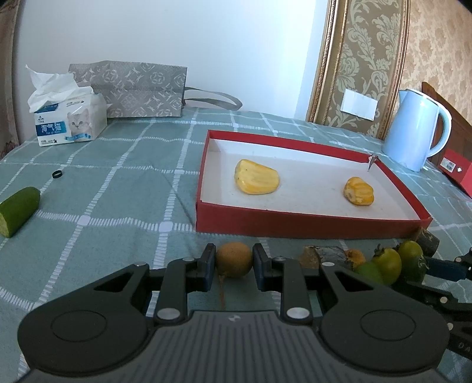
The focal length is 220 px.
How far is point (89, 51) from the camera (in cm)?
54.1
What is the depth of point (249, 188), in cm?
24.8
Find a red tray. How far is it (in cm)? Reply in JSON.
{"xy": [309, 227], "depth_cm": 19.7}
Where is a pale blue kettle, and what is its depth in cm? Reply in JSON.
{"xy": [416, 129], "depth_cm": 45.4}
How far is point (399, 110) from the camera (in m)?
0.49
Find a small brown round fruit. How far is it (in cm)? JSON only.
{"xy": [234, 259], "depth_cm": 13.7}
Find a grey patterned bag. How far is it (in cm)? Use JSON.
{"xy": [138, 88], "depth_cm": 41.2}
